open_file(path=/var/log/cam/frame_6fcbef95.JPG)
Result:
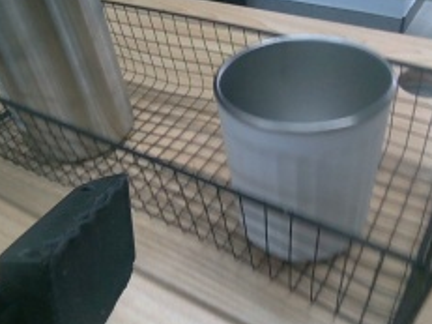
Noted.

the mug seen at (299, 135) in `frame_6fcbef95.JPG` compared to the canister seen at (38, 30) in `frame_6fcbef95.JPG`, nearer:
mug
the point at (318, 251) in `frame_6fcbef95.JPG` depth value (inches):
9.0
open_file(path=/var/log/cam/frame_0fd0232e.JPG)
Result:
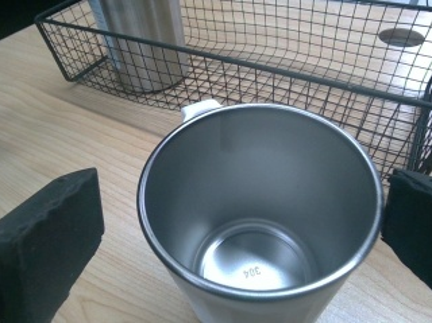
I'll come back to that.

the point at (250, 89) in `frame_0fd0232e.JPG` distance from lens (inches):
12.4
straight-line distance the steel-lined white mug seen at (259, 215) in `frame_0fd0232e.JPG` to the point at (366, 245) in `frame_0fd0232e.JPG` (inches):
4.1
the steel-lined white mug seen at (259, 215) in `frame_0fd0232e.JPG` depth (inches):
7.4
